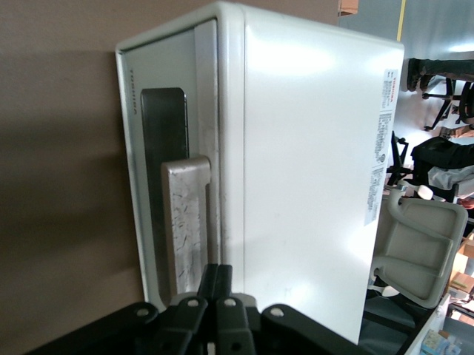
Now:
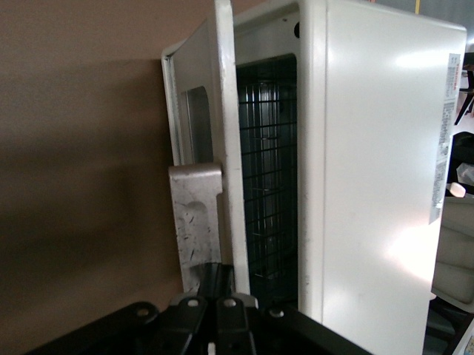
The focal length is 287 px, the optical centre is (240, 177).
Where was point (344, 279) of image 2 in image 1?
[268, 275]
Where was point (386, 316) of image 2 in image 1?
[317, 309]
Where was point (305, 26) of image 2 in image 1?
[222, 38]
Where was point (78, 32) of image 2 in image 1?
[27, 19]
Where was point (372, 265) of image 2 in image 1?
[299, 263]
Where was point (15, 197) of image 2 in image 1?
out of view
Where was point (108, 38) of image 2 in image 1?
[61, 27]
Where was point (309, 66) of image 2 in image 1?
[226, 76]
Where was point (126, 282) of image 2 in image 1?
[76, 269]
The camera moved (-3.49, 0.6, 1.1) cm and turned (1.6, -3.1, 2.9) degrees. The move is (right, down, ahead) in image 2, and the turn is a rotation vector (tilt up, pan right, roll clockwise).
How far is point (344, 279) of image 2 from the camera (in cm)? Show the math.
Same point in image 1: (268, 275)
Lens distortion: small
Corrected for the turn = (268, 275) rotated by (-1.6, 3.1, -2.9) degrees = (289, 283)
Disparity in x = 289 − 344 = -55 px
Pixels from centre = 289 − 240 = 49 px
Depth = (focal length × move right − pixels from centre × move ahead) / disparity = (287 × (-3.49) − 49 × 1.1) / (-55) = (-1001.63 − 53.9) / (-55) = -1055.53 / (-55) = 19.2 cm
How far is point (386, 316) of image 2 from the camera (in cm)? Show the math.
Same point in image 1: (317, 309)
Lens distortion: small
Corrected for the turn = (317, 309) rotated by (-1.6, 3.1, -2.9) degrees = (342, 317)
Disparity in x = 342 − 386 = -44 px
Pixels from centre = 342 − 240 = 102 px
Depth = (focal length × move right − pixels from centre × move ahead) / disparity = (287 × (-3.49) − 102 × 1.1) / (-44) = (-1001.63 − 112.2) / (-44) = -1113.83 / (-44) = 25.3 cm
